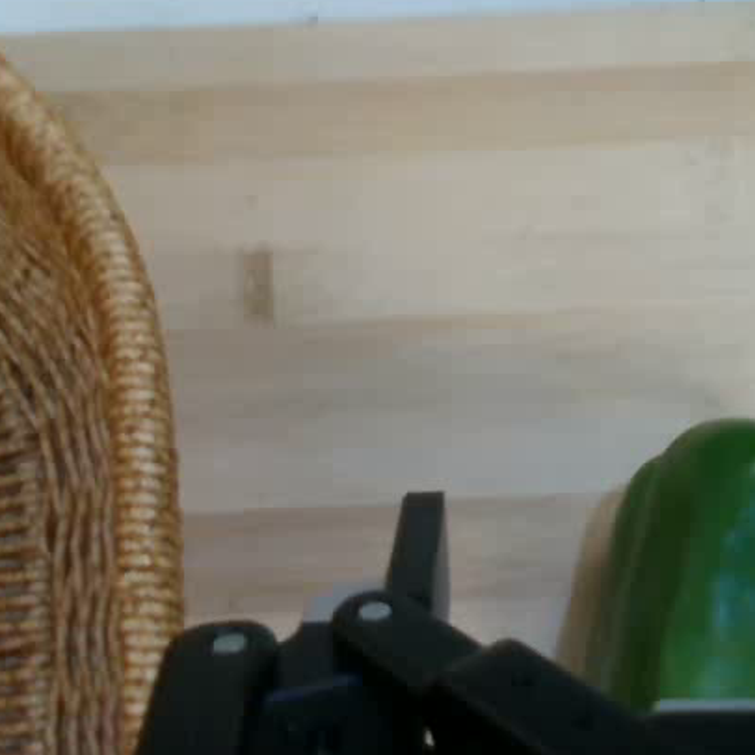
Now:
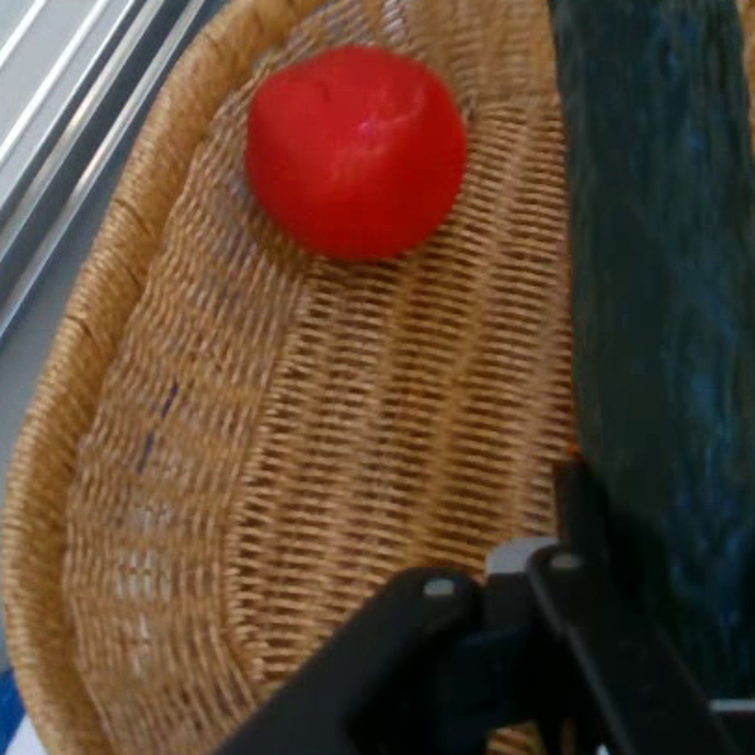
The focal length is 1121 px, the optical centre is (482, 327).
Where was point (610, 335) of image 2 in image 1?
moved
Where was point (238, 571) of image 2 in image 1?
out of view
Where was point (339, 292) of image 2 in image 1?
out of view
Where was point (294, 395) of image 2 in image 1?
out of view
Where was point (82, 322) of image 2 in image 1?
out of view
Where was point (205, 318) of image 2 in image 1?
out of view
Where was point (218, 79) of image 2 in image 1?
out of view
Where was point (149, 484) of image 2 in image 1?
out of view
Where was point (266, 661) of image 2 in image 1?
out of view
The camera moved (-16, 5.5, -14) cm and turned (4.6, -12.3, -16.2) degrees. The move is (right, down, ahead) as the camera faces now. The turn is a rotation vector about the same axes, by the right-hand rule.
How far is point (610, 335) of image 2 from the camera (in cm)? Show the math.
In image 1: it moved, so can't triangulate
Depth ≈ 16.0 cm
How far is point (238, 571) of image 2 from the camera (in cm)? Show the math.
In image 1: out of view, so can't triangulate
Depth ≈ 37.7 cm
